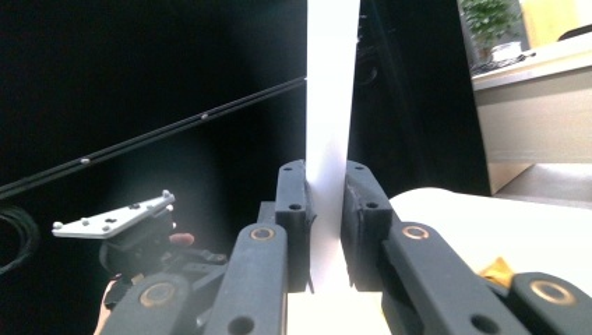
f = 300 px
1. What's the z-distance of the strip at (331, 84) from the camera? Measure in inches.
3.3 inches
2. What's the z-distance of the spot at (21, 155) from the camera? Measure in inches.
42.9 inches
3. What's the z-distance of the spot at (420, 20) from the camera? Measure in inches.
55.3 inches
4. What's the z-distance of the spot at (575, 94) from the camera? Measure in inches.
49.4 inches
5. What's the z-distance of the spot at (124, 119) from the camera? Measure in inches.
48.6 inches
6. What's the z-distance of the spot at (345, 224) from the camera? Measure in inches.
3.6 inches
